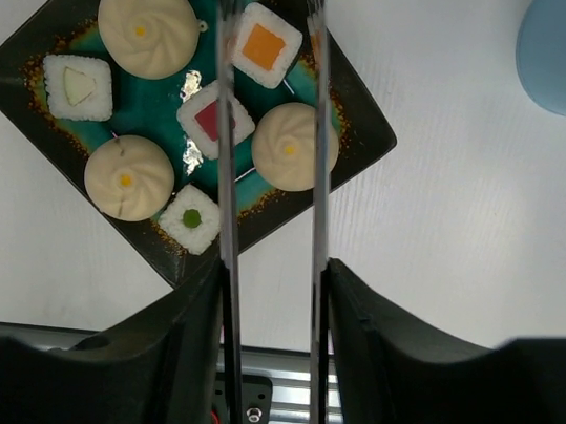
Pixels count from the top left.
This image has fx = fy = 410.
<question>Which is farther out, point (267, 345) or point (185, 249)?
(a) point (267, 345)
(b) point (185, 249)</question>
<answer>(a)</answer>
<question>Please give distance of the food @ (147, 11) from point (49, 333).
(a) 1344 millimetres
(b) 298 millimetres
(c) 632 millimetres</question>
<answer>(b)</answer>
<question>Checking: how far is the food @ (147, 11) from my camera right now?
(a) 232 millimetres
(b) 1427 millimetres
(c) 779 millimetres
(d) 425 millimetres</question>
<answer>(a)</answer>
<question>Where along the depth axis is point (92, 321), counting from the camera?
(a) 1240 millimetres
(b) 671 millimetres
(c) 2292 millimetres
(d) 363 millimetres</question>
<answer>(d)</answer>
